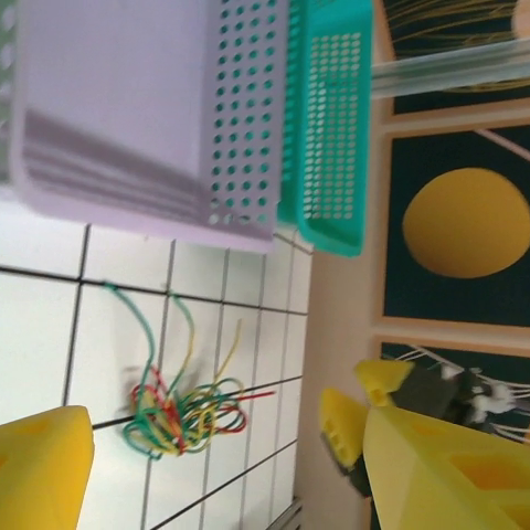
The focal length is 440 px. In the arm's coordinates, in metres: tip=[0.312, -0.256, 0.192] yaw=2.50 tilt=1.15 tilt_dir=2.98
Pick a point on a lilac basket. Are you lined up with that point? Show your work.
Lilac basket: pixel (136, 112)
Where the gripper would land if lowered straight down: left of the image
Gap right in the image: about 0.180 m
Gap up in the image: about 0.145 m
Image right, in the arm's axes = (cos(yaw), sin(yaw)) = (cos(2.50), sin(2.50)) = (-0.801, 0.598)
Image up, in the arm's axes = (-sin(yaw), cos(yaw)) = (-0.598, -0.801)
Move = gap right * image right + gap up * image up = 0.180 * (-0.801, 0.598) + 0.145 * (-0.598, -0.801) = (-0.231, -0.009) m
New position = tip + move = (0.312, -0.256) + (-0.231, -0.009) = (0.081, -0.265) m
Distance to move = sqrt((-0.231)^2 + (-0.009)^2) = 0.231 m
Lined up (within 0.02 m)? 0.231 >= 0.02, so no
